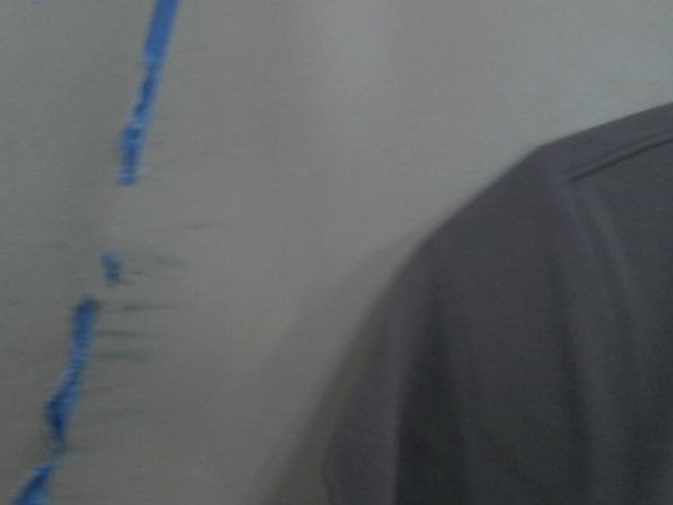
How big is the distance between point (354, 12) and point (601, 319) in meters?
0.16

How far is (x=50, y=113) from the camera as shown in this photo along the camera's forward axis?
263 mm

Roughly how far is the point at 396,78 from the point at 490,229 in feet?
0.24

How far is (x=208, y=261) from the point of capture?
0.24 m

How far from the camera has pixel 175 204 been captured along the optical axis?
251 millimetres

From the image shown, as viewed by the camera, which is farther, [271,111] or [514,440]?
[271,111]

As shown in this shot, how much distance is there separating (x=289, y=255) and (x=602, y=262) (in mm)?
116

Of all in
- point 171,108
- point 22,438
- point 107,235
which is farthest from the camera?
point 171,108

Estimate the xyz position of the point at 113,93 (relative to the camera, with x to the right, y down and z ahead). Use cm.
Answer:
(-9.1, -6.5, 26.7)

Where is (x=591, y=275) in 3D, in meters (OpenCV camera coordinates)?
(0.094, 0.008, 0.247)

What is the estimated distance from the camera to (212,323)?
9.24 inches

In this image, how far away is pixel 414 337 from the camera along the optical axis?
0.773ft

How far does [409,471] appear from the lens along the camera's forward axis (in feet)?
0.72

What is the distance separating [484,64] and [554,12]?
4.2 cm

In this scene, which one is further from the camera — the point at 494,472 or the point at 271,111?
the point at 271,111

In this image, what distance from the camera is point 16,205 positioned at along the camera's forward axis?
0.25 m

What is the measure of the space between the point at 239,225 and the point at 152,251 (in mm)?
33

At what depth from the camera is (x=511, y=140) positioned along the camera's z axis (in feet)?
0.88

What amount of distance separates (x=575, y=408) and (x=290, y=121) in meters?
0.15

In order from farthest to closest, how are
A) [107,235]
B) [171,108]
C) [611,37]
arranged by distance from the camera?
[611,37], [171,108], [107,235]

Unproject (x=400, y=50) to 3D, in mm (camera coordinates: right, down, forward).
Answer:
(27, -85, 280)

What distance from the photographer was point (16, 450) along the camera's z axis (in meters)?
0.22

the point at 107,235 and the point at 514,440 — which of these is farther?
the point at 107,235
